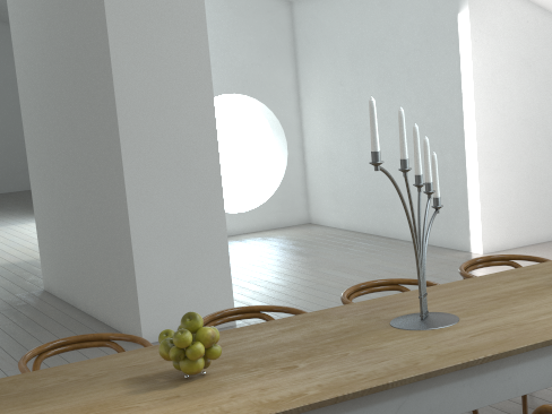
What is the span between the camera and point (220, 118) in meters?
19.0

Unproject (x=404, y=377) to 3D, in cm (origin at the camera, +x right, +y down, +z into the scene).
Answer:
(40, 53, 309)

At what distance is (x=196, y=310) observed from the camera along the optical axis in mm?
7214

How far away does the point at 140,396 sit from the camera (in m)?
3.18

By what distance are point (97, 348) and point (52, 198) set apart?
203cm

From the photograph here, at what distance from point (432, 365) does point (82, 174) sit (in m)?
5.07

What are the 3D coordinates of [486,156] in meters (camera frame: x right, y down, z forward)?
(1.94, -0.47, 9.11)

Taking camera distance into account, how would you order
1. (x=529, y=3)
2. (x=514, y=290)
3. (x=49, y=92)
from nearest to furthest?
1. (x=514, y=290)
2. (x=49, y=92)
3. (x=529, y=3)

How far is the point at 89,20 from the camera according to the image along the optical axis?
23.3 ft

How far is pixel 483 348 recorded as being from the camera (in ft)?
10.9

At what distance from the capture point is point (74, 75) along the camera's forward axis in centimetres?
761

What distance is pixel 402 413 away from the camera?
3140 mm

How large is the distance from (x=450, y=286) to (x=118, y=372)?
5.09ft

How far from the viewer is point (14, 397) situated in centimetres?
331

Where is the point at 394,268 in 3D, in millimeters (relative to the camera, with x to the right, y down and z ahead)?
(1055, 550, 8890)

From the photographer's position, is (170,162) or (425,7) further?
(425,7)

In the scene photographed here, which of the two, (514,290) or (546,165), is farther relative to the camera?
(546,165)

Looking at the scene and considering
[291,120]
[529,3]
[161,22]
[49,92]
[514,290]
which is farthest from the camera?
[291,120]

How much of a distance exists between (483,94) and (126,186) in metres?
3.70

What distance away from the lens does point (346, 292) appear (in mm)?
4756

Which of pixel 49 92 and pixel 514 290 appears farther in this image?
pixel 49 92

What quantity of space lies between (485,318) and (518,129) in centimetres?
586

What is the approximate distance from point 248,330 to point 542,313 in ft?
3.69
